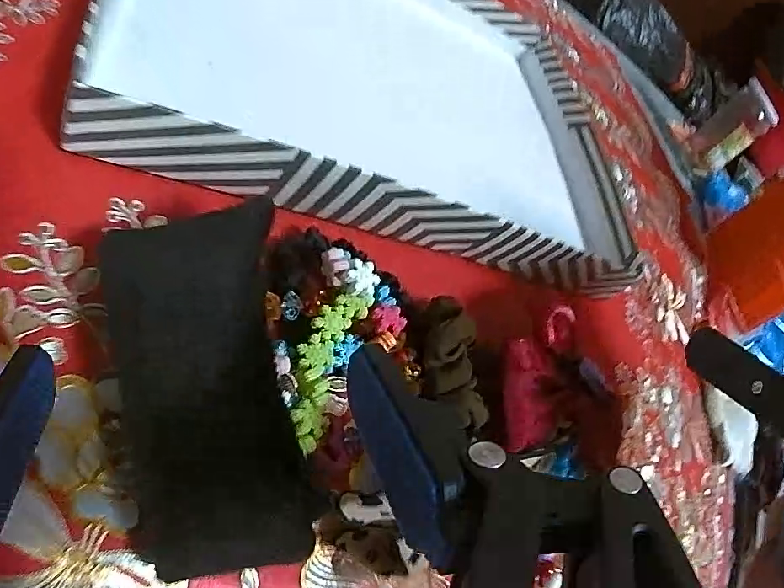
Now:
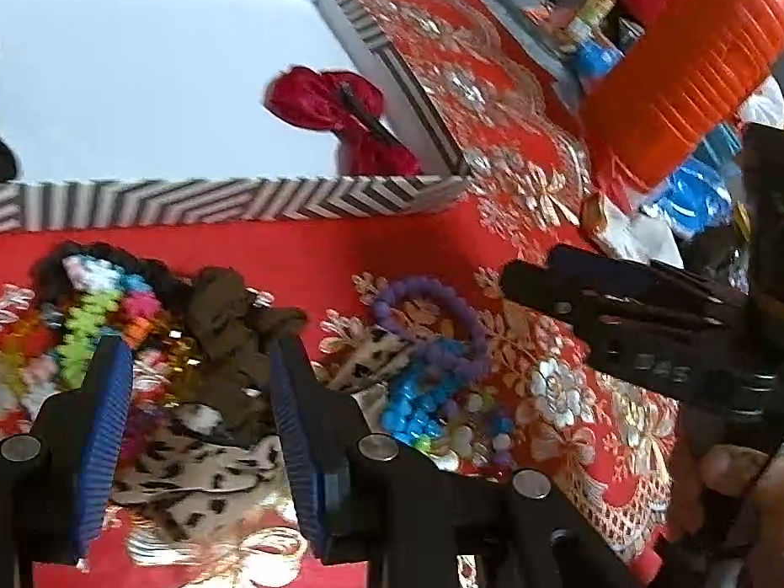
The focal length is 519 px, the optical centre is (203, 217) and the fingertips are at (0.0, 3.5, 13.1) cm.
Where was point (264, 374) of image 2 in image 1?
[482, 417]
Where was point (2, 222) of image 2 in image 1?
[250, 185]
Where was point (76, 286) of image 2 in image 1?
[332, 282]
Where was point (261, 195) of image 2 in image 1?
[497, 237]
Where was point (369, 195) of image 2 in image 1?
[569, 265]
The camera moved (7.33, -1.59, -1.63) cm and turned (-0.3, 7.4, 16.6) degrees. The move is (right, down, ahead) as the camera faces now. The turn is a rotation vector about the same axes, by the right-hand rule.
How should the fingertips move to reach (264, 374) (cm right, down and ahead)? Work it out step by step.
Same point in image 1: (482, 417)
Lens distortion: too large to triangulate
Depth ≈ 18.9 cm
Right of the camera ≈ 2.3 cm
Down from the camera ≈ 5.9 cm
From the fingertips = (right, down, depth) − fingertips = (2.3, 5.9, 18.9) − (0.0, 3.5, 13.1) = (2.3, 2.4, 5.8) cm
Between the fingers? no
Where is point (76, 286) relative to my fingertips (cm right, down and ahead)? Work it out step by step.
Same point in image 1: (332, 282)
Lens distortion: small
Without the rotation = (332, 282) rotated by (0.3, -7.4, -16.6) degrees = (276, 249)
Shift in x = 276 − 76 = 200 px
Pixels from centre = 276 − 203 = 73 px
Depth = (focal length × move right − pixels from centre × move ahead) ÷ shift = (519 × 7.33 − 73 × (-1.63)) ÷ 200 = (3804.27 − (-118.99)) ÷ 200 = 3923.26 ÷ 200 = 19.6 cm
Right of the camera = (x − centre x) × depth ÷ focal length = (76 − 203) × 19.6 ÷ 519 = -4.8 cm
Down from the camera = (y − centre y) × depth ÷ focal length = (286 − 217) × 19.6 ÷ 519 = 2.6 cm
From the fingertips = (right, down, depth) − fingertips = (-4.8, 2.6, 19.6) − (0.0, 3.5, 13.1) = (-4.8, -0.9, 6.5) cm
Between the fingers? no
